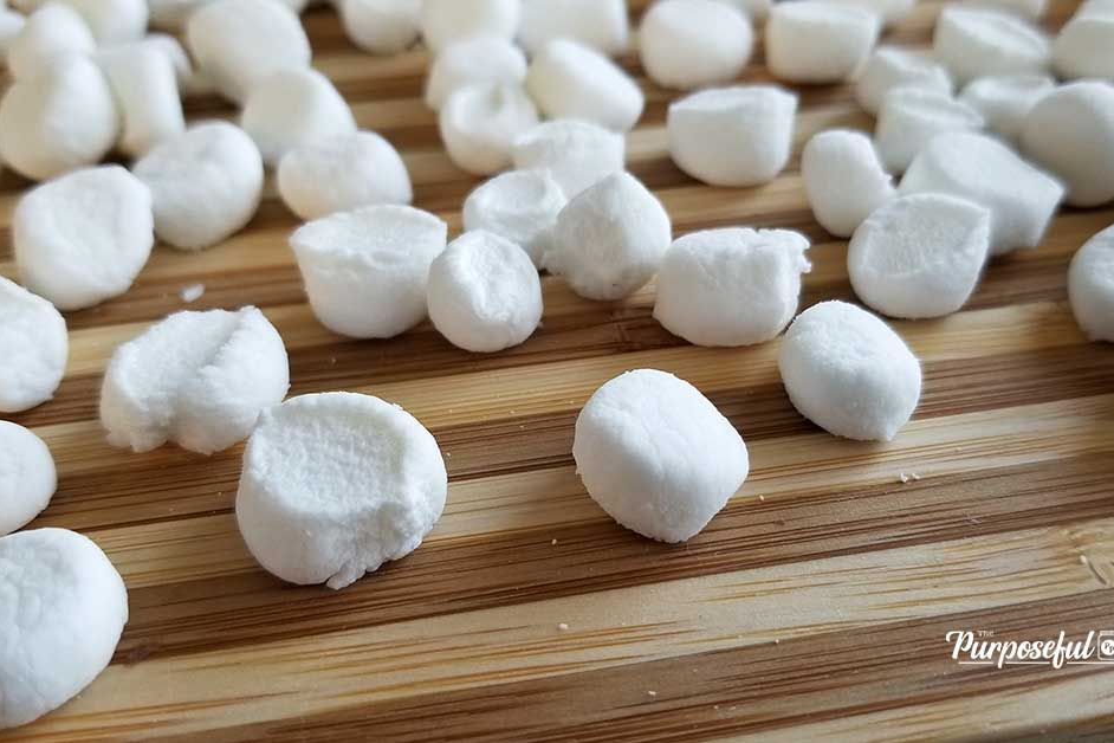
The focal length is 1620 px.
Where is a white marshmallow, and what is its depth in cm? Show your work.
Pixel: (337, 488)
Endpoints: (238, 528), (438, 446)
Size in pixels = sqrt((438 - 238)^2 + (528 - 446)^2) = 216 px
Physical size: about 1.4 cm
Depth = focal length * physical size / size in pixels = 1620 * 1.4 / 216 = 10.5 cm
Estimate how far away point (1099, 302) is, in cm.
12.2
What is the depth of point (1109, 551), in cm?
10.7
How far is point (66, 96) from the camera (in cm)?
13.8
